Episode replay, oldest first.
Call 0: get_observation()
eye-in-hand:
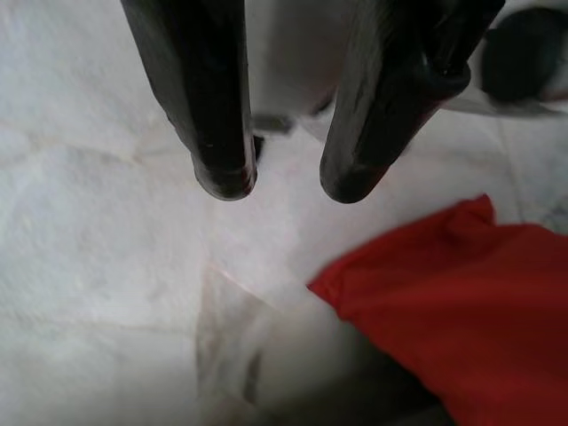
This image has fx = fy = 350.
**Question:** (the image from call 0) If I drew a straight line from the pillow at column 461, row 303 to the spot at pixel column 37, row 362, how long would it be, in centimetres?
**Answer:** 62.9

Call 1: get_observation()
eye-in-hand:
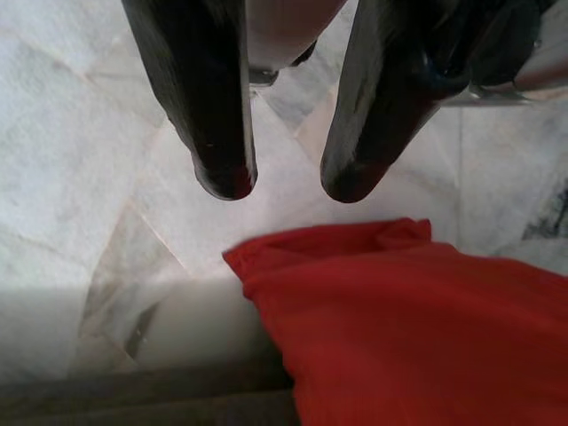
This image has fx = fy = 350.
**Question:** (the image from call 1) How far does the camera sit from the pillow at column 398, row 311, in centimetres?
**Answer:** 25.6

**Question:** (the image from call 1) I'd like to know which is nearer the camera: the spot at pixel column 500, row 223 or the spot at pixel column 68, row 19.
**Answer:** spot at pixel column 68, row 19

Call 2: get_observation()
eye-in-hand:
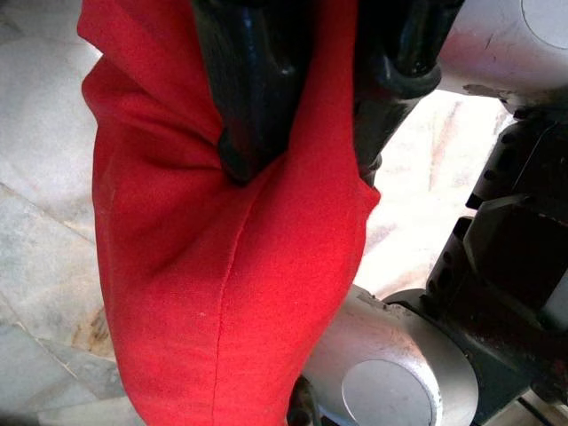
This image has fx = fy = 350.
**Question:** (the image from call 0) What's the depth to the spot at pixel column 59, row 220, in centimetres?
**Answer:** 55.8

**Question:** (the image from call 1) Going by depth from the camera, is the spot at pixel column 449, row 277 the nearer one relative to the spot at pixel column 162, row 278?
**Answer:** yep

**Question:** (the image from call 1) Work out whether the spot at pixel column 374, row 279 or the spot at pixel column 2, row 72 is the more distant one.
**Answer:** spot at pixel column 2, row 72

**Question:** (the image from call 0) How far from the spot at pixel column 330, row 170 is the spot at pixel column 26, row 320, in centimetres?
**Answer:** 65.5

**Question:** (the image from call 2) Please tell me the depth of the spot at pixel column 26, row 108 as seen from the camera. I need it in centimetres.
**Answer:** 63.4

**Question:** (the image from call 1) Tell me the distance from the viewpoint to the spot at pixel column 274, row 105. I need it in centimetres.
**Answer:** 62.0

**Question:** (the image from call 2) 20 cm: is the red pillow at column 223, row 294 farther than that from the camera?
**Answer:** nope

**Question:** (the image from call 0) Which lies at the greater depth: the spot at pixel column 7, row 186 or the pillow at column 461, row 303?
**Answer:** spot at pixel column 7, row 186

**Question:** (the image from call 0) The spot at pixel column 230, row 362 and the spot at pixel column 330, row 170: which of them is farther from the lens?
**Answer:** spot at pixel column 230, row 362

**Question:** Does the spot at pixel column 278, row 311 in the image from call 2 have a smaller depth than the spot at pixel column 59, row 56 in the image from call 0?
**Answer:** yep

